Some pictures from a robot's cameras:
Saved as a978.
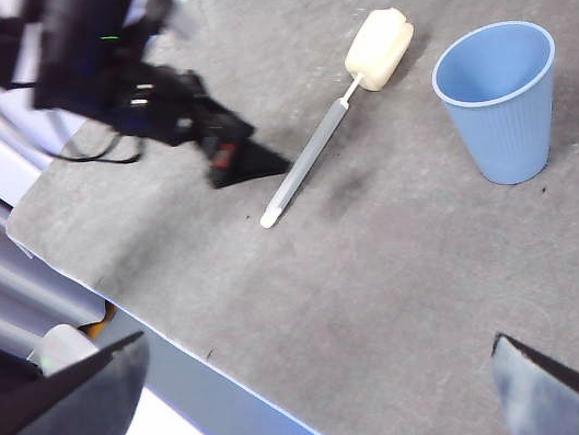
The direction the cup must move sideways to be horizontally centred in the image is left.
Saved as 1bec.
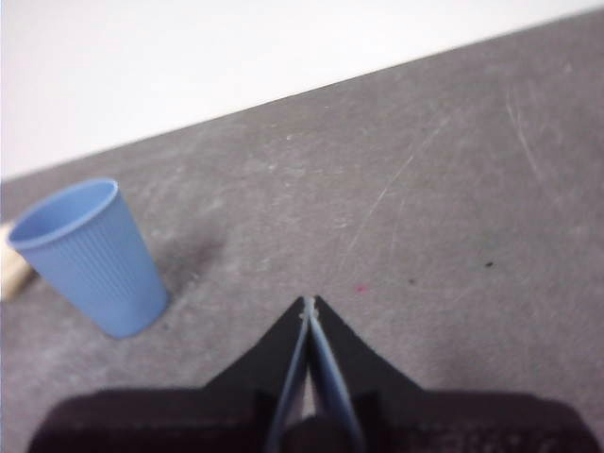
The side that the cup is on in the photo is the left.
